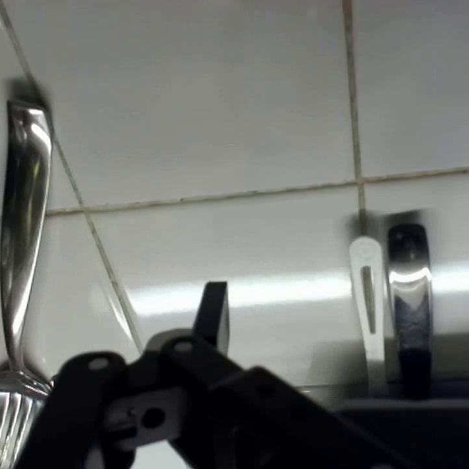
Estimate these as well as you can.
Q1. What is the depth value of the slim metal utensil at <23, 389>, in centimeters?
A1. 25.5

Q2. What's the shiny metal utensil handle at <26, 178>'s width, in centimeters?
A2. 1.6

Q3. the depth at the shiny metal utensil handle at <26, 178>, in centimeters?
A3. 18.9

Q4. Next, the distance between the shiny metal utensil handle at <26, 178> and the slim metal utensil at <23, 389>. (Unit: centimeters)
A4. 12.9

